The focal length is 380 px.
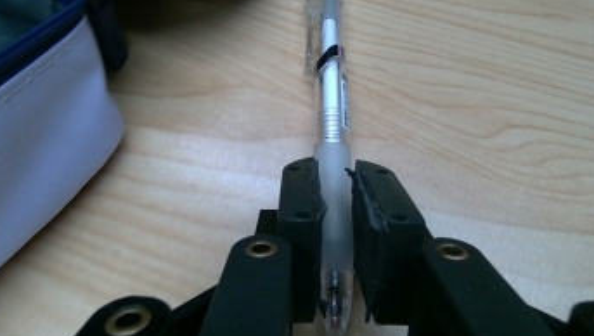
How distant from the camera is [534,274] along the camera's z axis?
0.11 m

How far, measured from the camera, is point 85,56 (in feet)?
0.36

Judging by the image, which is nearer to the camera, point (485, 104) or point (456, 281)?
point (456, 281)

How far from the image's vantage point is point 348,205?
9.6 centimetres

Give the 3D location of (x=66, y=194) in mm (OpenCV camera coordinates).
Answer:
(-65, 8, 107)

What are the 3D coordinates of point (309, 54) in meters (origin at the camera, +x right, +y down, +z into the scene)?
(0.005, -0.043, 0.145)

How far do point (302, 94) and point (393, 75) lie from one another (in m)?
0.04

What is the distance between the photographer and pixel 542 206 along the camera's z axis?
0.12 metres

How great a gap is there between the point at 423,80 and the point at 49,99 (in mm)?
122

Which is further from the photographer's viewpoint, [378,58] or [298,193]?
[378,58]

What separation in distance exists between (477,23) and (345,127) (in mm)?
97

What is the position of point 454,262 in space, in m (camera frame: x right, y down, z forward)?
(0.029, 0.017, 0.067)

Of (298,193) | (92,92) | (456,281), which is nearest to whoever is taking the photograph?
(456,281)

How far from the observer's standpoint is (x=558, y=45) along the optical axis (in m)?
0.15

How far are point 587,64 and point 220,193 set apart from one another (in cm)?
15.2

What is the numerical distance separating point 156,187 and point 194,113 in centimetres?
3.1

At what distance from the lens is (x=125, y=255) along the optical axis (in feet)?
0.36

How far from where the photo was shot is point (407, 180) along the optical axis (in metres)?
0.12

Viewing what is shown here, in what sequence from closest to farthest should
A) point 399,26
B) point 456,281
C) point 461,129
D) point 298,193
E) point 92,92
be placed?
point 456,281
point 298,193
point 92,92
point 461,129
point 399,26

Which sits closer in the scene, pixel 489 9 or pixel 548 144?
pixel 548 144

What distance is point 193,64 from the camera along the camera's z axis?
147mm

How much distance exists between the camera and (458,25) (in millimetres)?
159

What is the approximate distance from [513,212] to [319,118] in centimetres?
6.8
